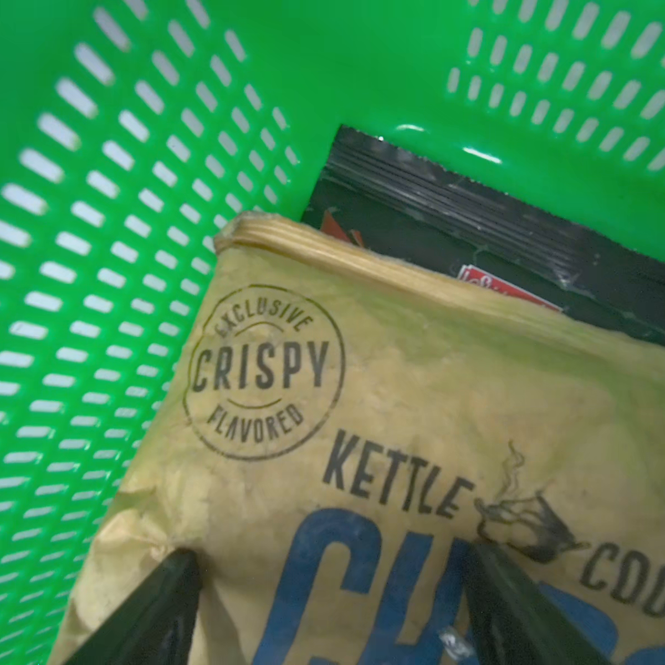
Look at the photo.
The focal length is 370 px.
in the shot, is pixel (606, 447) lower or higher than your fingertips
higher

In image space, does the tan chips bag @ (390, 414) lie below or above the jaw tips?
above

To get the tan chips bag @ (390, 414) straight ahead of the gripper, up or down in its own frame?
up

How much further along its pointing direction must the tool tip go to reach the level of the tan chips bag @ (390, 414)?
1.8 cm

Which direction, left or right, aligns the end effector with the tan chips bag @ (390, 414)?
right

